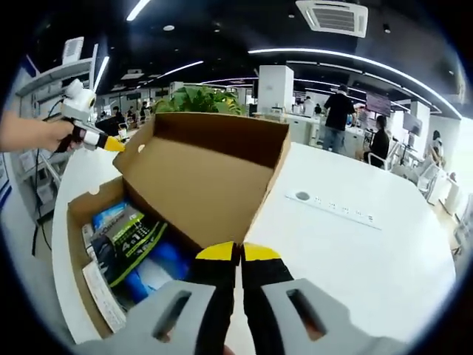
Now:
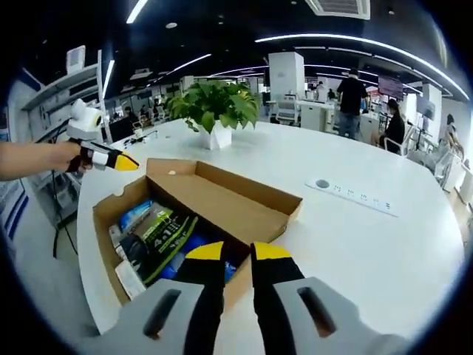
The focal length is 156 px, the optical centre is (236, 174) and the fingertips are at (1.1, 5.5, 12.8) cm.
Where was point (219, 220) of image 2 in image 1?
[188, 228]
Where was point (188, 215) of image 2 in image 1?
[158, 220]
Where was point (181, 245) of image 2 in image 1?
[148, 251]
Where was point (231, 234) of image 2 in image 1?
[197, 243]
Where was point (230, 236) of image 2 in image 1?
[197, 244]
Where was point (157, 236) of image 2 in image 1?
[126, 239]
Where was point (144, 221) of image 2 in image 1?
[116, 223]
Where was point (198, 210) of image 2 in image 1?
[168, 216]
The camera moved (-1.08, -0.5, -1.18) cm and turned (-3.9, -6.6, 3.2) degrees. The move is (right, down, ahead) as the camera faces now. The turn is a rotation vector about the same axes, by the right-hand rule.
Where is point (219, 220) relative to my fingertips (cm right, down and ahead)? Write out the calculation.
Same point in image 1: (188, 228)
Lens distortion: small
Without the rotation = (188, 228) rotated by (3.9, 6.6, -3.2) degrees = (210, 217)
Shift in x = 210 − 219 = -9 px, too small to triangulate
Depth ≈ 19.9 cm
Right of the camera ≈ -2.4 cm
Down from the camera ≈ 6.1 cm
Offset = (right, down, depth) − fingertips = (-2.4, 6.1, 19.9) − (1.1, 5.5, 12.8) = (-3.5, 0.6, 7.1) cm
Between the fingers? no
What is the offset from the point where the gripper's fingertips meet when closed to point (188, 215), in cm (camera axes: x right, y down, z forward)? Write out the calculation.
Same point in image 1: (158, 220)
Lens distortion: too large to triangulate
Depth ≈ 22.3 cm
Right of the camera ≈ -7.4 cm
Down from the camera ≈ 6.2 cm
Offset = (right, down, depth) − fingertips = (-7.4, 6.2, 22.3) − (1.1, 5.5, 12.8) = (-8.5, 0.7, 9.5) cm
Between the fingers? no
